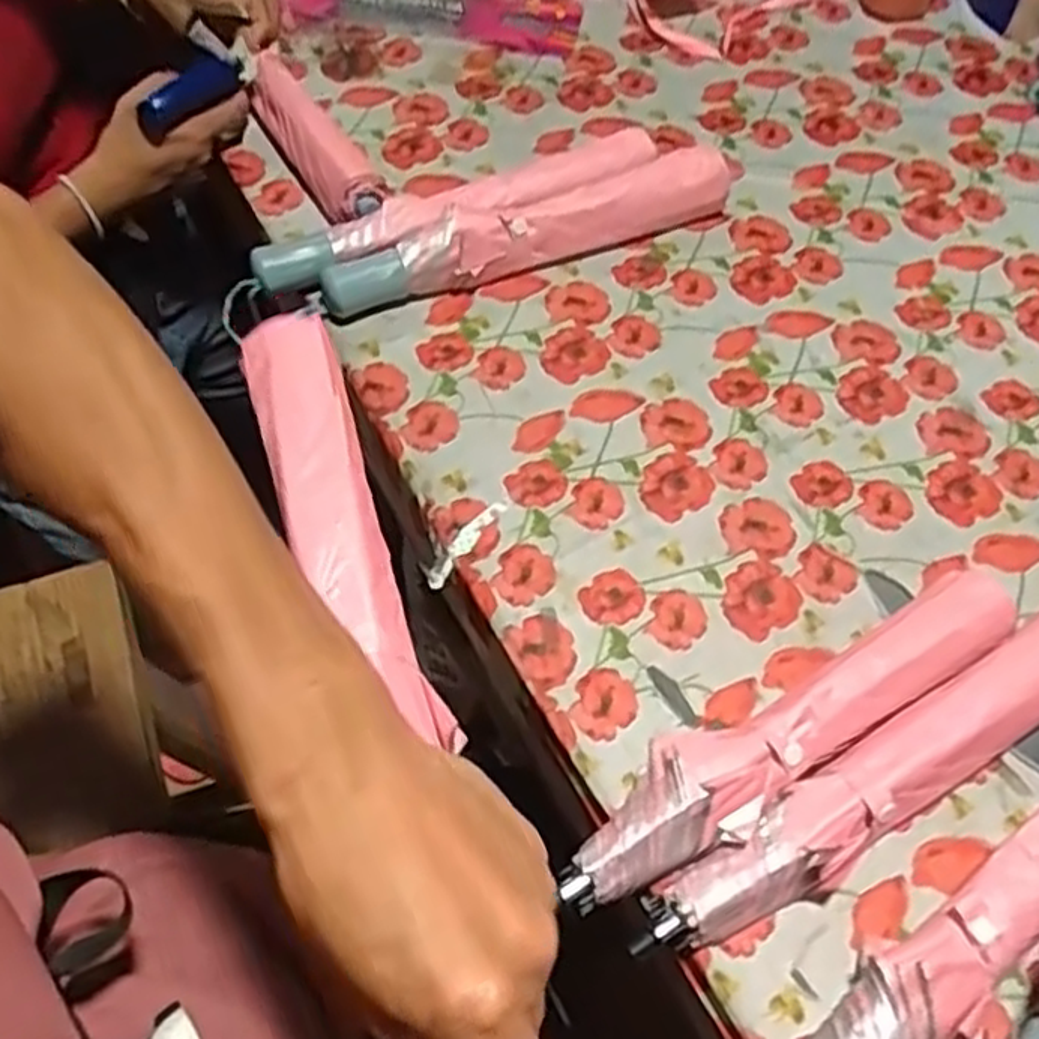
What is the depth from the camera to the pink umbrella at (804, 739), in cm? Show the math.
Edge pixels: (556, 891), (995, 581)
Real size parallel to the image plane ≈ 30.5 cm
Size in pixels = √((995 - 556)² + (891 - 581)²) = 537 px
Focal length ≈ 970 px
Distance = focal length · real size / size in pixels = 970 · 30.5 / 537 = 55.1 cm
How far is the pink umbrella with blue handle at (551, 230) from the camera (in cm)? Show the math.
Edge pixels: (321, 290), (729, 173)
Real size parallel to the image plane ≈ 33.5 cm
Size in pixels = √((729 - 321)² + (290 - 173)²) = 424 px
Distance = focal length · real size / size in pixels = 970 · 33.5 / 424 = 76.6 cm
